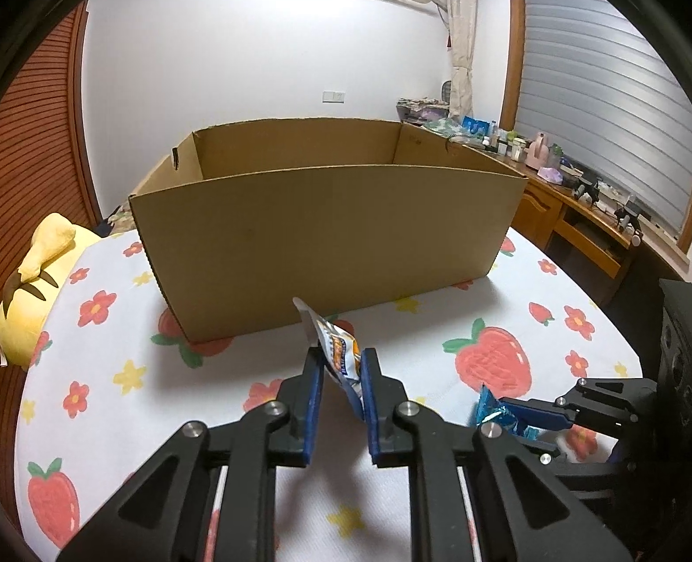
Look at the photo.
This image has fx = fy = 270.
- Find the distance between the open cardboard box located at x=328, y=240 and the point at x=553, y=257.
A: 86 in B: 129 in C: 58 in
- C
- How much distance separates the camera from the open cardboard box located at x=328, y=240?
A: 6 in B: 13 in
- A
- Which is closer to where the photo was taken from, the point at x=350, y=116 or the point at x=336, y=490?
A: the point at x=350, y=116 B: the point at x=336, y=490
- B
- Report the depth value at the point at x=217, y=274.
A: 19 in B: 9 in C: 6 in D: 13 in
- C
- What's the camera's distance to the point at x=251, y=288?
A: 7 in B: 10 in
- A
